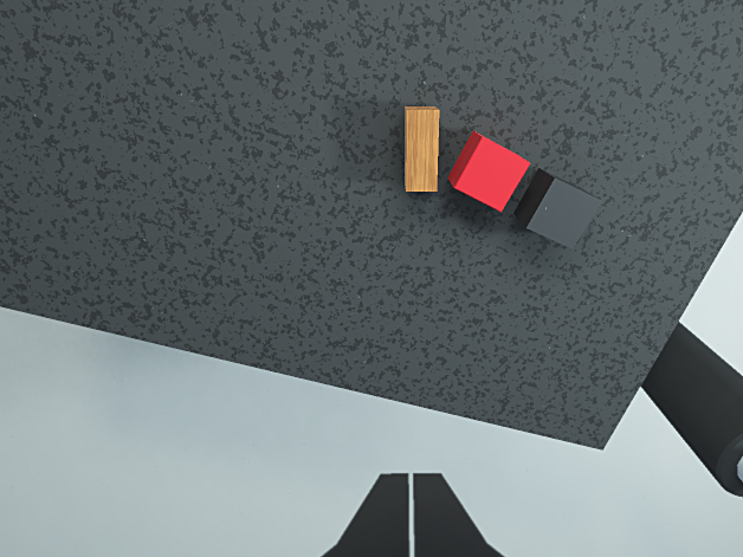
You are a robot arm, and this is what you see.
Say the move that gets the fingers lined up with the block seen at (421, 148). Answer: To point right at the block seen at (421, 148), I need to shift 9 mm to the right and 36 mm up.
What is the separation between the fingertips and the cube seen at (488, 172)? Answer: Measured at the fingertips, my distance to the cube seen at (488, 172) is 256 mm.
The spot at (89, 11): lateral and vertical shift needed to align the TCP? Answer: The lateral and vertical move bringing the gripper in line with the spot at (89, 11) is 204 mm to the left and 118 mm up.
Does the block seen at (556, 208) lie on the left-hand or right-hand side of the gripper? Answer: To bring the tool in line with the block seen at (556, 208), nudge it right.
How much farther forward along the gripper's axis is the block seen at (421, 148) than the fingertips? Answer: To be level with the block seen at (421, 148), the gripper must still advance 255 mm.
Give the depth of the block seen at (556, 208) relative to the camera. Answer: From the viewpoint of this photo, the block seen at (556, 208) is 340 mm away.
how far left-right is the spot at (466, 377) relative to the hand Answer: The lateral shift required before the jaws line up with the spot at (466, 377) is 53 mm to the right.
